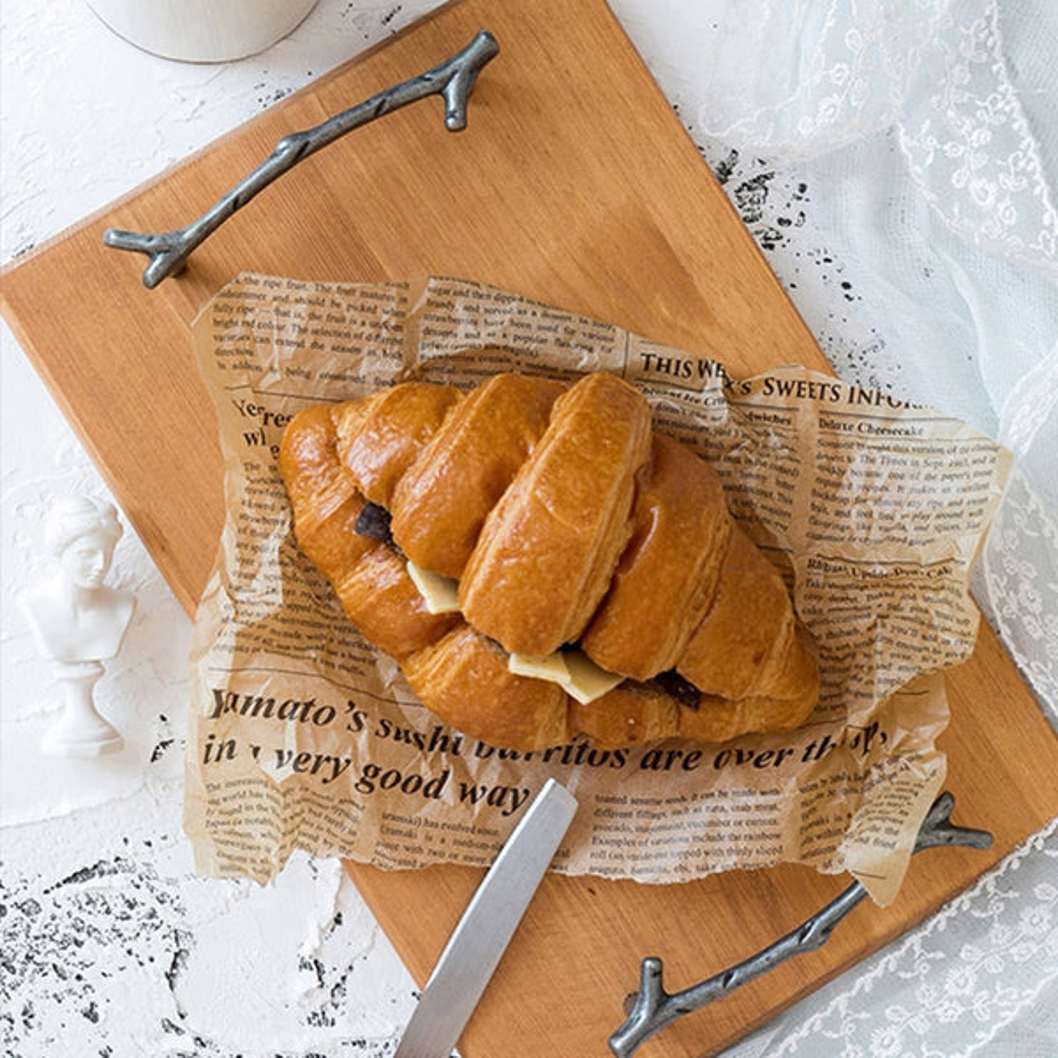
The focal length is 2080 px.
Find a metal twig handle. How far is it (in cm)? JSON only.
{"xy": [304, 147], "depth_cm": 57.9}
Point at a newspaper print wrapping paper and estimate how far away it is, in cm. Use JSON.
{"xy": [644, 804], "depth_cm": 61.2}
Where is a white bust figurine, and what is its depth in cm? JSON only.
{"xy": [80, 619], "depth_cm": 63.4}
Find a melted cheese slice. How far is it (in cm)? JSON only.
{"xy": [529, 665], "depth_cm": 56.7}
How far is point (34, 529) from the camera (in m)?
0.656
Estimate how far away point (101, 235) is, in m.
0.608
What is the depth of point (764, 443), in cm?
60.8
